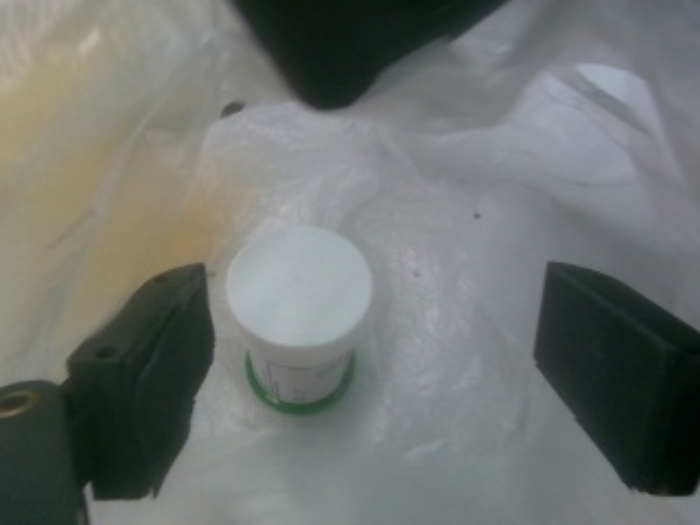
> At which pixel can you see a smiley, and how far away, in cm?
Not in frame
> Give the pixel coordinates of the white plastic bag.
(475, 219)
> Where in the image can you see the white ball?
No white ball in this image
